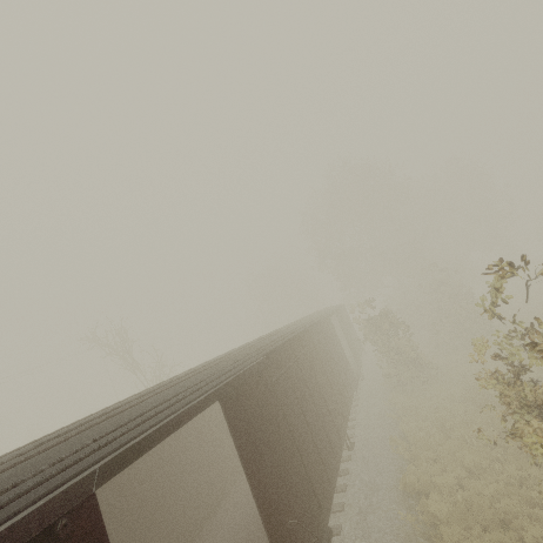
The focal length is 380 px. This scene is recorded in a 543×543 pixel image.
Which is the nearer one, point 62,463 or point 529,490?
point 62,463

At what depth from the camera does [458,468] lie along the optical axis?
36.9 ft

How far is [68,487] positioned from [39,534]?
321 mm

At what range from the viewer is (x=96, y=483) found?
2.95 metres

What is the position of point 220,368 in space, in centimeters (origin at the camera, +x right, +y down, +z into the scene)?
(-105, 196, 743)

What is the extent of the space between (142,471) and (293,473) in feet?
11.3

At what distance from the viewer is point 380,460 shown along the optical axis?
1307 cm

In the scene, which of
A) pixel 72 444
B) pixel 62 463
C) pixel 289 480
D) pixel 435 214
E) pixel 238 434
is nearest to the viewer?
pixel 62 463

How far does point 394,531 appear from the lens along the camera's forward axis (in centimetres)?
918

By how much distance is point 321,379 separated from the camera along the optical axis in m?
12.7

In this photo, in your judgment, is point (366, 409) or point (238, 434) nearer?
point (238, 434)

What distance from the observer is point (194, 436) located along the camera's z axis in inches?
411

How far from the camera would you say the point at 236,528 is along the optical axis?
28.6 feet

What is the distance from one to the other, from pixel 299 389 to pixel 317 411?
1.19 m

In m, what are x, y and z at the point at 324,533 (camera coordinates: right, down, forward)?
(1.00, 5.11, 7.43)

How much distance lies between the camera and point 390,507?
10.2 metres

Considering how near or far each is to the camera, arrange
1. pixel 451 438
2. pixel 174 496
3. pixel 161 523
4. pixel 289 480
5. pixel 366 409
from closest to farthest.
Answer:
1. pixel 289 480
2. pixel 161 523
3. pixel 174 496
4. pixel 451 438
5. pixel 366 409

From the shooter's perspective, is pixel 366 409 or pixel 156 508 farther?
pixel 366 409

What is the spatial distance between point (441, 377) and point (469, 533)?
11.9 meters

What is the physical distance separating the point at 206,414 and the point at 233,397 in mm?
6094

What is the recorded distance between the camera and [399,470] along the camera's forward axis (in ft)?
39.7

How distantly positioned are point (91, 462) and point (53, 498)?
599 mm

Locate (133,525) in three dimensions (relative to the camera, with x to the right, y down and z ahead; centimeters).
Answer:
(-281, 515, 729)
